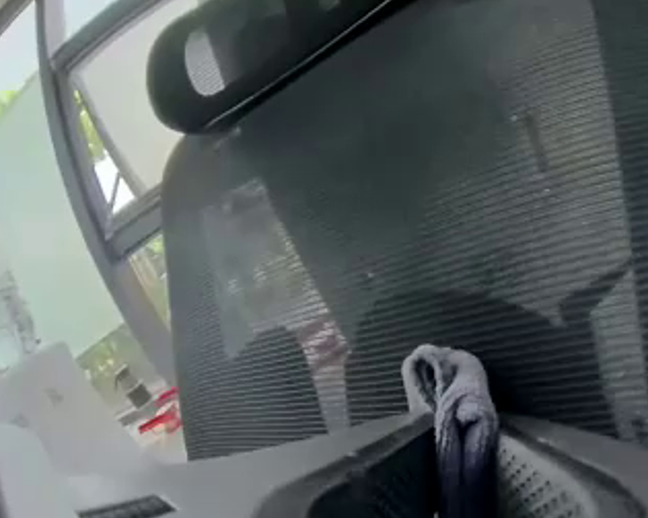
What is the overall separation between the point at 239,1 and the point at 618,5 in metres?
0.32

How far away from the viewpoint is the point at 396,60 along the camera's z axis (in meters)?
0.19

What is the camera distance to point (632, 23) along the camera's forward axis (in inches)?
3.39

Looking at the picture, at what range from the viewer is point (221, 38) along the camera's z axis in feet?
0.96

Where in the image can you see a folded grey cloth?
[457,436]

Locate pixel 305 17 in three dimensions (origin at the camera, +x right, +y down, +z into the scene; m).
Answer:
(-0.032, -0.207, 0.248)

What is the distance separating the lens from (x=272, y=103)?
0.29 m

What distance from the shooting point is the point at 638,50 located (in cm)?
8.4

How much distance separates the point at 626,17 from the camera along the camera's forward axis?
0.291 ft

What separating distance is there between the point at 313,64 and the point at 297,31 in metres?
0.04

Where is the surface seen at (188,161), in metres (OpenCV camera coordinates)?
(-0.167, -0.113, 0.389)

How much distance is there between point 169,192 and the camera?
41.2 cm

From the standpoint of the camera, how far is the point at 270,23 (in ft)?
0.87
